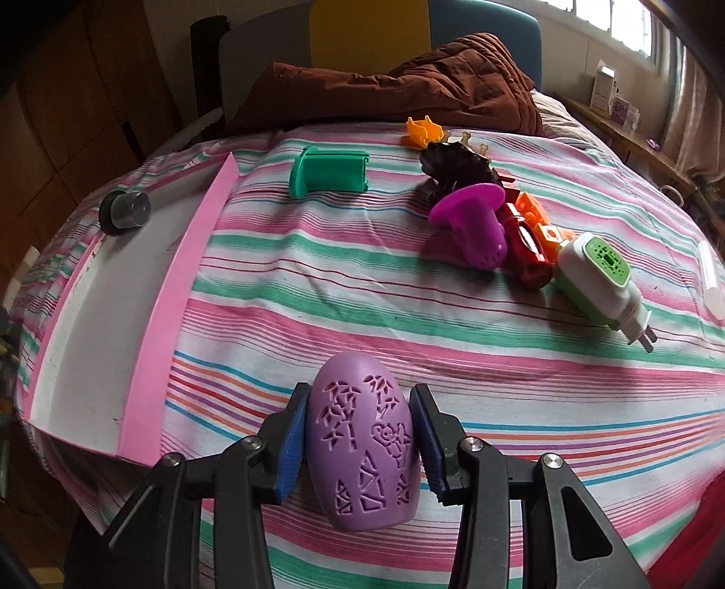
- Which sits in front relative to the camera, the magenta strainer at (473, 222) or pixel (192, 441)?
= pixel (192, 441)
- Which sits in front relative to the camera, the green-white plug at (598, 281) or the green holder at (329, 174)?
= green-white plug
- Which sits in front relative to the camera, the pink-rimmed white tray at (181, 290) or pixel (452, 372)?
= pixel (452, 372)
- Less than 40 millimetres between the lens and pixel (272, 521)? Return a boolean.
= False
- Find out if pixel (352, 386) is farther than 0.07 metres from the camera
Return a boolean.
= True
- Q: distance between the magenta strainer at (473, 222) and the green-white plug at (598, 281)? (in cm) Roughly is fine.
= 9
